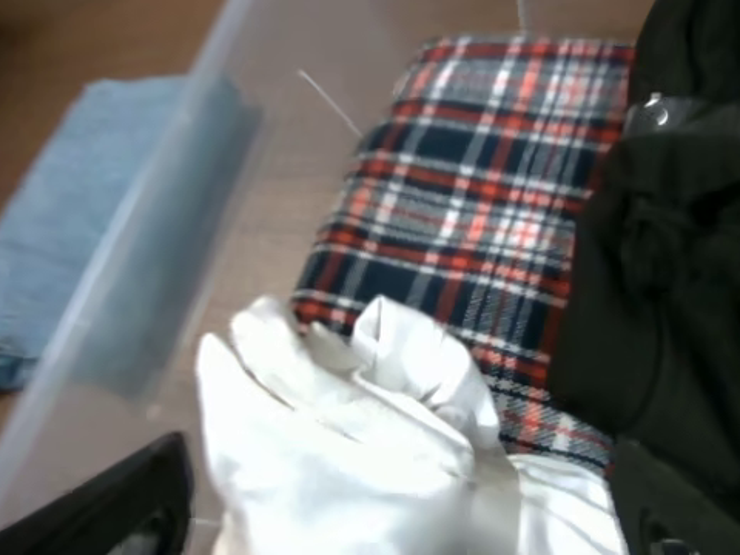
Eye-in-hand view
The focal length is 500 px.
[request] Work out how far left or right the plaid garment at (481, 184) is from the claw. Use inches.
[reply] Right: 1.1 inches
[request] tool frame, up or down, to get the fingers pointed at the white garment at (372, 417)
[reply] Down
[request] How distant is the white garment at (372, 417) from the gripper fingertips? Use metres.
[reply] 0.065 metres
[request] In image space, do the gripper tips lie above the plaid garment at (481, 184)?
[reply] No
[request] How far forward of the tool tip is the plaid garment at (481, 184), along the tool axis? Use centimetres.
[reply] 14.2 centimetres
